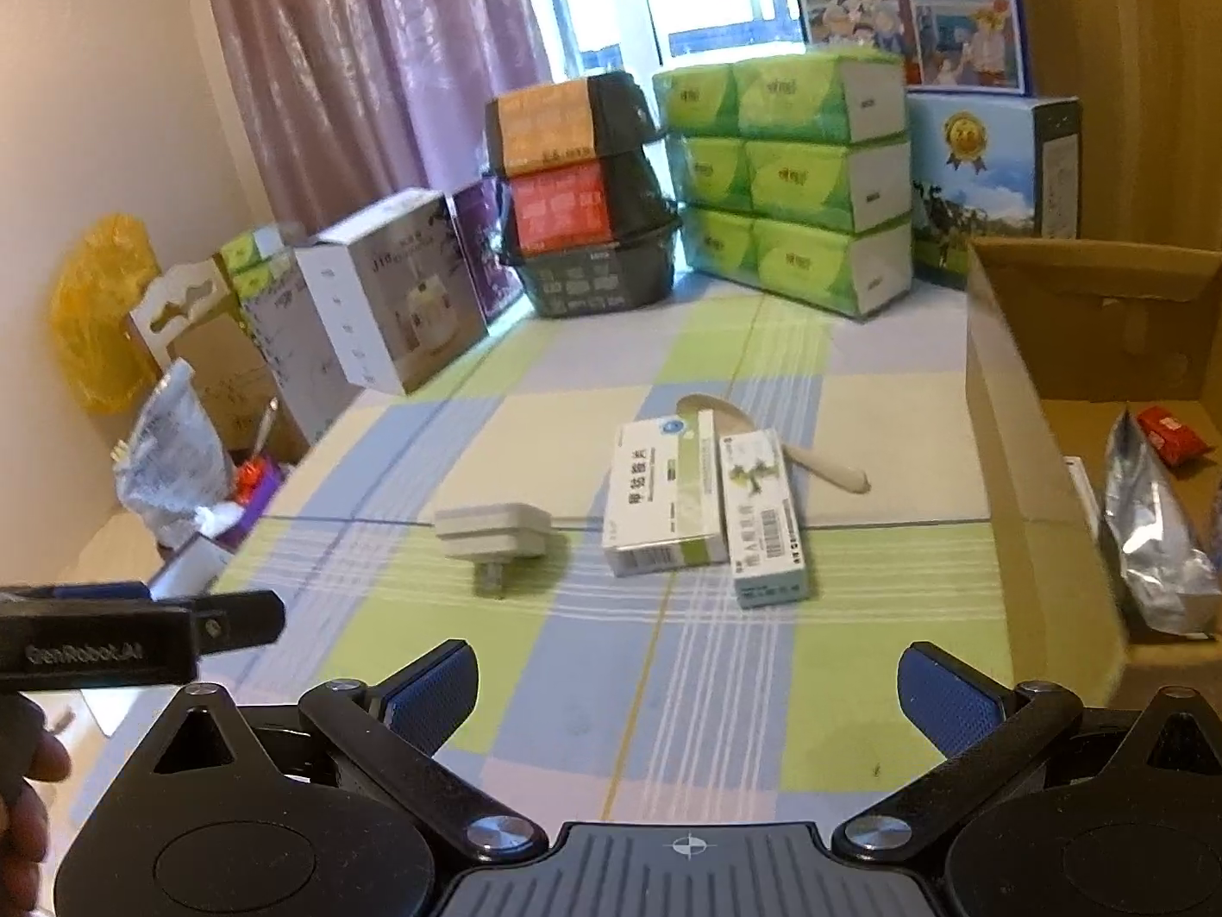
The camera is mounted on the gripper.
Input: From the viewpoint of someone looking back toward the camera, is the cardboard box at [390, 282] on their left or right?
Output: right
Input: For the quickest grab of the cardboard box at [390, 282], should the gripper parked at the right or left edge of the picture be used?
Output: left
